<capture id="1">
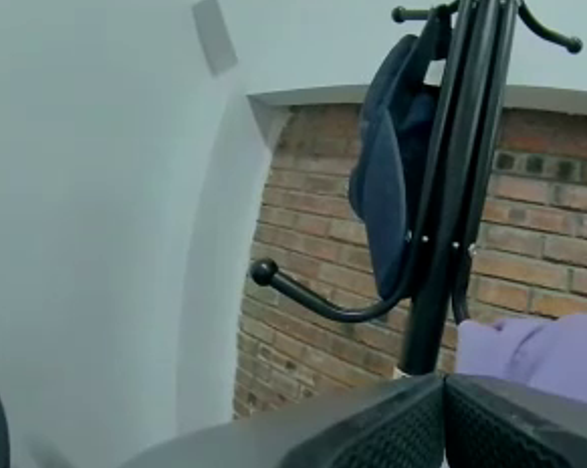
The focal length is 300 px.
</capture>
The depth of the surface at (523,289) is 46.9 centimetres.
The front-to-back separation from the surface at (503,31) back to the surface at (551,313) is 23.6 centimetres.
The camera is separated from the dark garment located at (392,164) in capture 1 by 20.4 centimetres.
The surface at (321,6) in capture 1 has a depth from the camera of 78.0 centimetres.
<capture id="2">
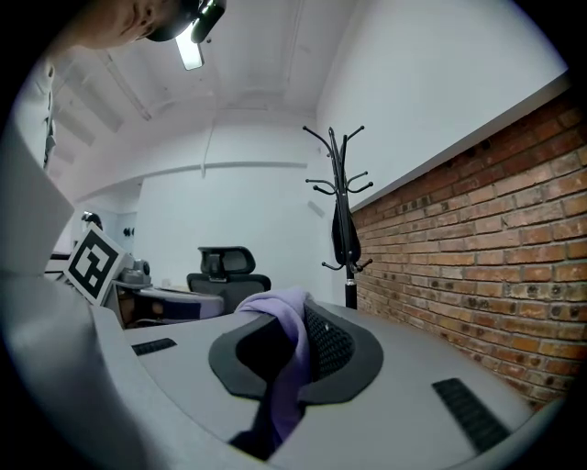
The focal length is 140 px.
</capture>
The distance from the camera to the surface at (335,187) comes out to 57.4 centimetres.
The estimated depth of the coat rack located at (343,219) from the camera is 55.7 centimetres.
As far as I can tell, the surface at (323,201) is 142.3 centimetres from the camera.
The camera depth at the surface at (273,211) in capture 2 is 143.1 centimetres.
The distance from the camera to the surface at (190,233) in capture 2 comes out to 126.9 centimetres.
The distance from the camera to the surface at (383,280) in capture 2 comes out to 82.6 centimetres.
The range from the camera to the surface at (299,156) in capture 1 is 93.8 centimetres.
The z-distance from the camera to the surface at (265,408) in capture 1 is 93.9 centimetres.
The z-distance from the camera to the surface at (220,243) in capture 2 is 130.5 centimetres.
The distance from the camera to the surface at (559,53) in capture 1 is 35.0 centimetres.
